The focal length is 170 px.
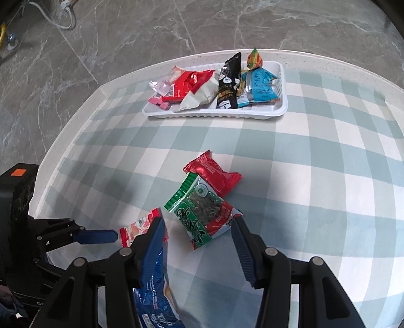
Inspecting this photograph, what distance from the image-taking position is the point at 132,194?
0.244 meters

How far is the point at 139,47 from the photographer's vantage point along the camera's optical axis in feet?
1.266

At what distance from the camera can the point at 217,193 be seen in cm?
18.5

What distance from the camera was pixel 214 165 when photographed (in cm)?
21.8

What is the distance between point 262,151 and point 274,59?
0.842 ft

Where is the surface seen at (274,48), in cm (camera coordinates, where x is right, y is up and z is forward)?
(16.9, 27.4, 29.0)

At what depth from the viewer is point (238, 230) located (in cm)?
9.6

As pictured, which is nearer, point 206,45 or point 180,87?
point 180,87

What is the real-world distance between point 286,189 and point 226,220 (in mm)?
83

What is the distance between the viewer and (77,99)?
1.605 feet

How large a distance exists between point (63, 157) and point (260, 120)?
2.019 ft

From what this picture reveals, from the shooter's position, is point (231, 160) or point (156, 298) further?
point (231, 160)

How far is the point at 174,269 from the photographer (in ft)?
0.536

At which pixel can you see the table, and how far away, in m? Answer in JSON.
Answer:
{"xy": [305, 179], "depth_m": 0.177}

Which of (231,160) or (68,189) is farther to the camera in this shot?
(68,189)

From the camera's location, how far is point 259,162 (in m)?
0.211

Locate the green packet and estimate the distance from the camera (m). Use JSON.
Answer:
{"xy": [202, 214], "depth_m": 0.177}

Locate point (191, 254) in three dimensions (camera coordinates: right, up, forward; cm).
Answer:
(-1.2, -10.4, 17.0)

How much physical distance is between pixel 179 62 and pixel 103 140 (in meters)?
0.292
